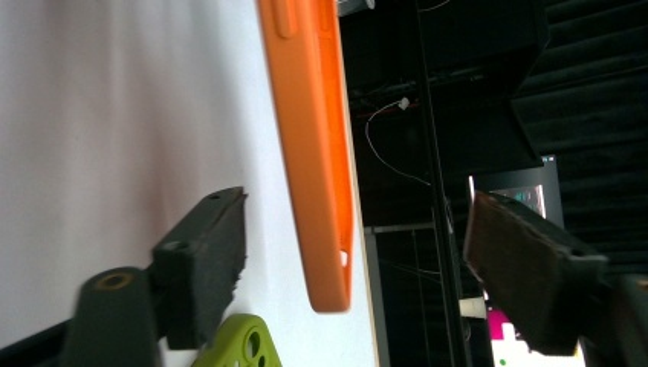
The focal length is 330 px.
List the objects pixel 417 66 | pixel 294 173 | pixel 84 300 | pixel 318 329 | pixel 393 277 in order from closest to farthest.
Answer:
pixel 84 300 → pixel 294 173 → pixel 318 329 → pixel 417 66 → pixel 393 277

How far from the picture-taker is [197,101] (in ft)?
0.587

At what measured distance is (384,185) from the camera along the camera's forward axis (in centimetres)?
158.6

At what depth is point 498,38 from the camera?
1180 millimetres

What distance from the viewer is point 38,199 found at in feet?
0.342

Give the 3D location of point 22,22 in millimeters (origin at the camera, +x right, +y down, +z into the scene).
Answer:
(-96, -52, 106)

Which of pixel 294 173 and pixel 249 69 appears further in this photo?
pixel 249 69

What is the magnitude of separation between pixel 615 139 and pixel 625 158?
0.375 feet

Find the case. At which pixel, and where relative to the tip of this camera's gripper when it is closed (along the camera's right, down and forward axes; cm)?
(318, 153), offset (-1.0, -1.4, -2.7)

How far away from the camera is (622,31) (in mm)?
1754

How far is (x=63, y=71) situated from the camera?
116mm

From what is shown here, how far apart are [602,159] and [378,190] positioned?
1318 millimetres

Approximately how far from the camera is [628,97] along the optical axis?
5.821 feet

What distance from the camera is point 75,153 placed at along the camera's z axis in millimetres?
116

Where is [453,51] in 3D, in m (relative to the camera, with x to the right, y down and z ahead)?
(0.480, -0.491, 1.229)

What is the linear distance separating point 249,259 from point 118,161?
10.1 cm

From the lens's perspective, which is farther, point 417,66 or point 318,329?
point 417,66

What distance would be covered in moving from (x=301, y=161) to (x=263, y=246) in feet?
0.495
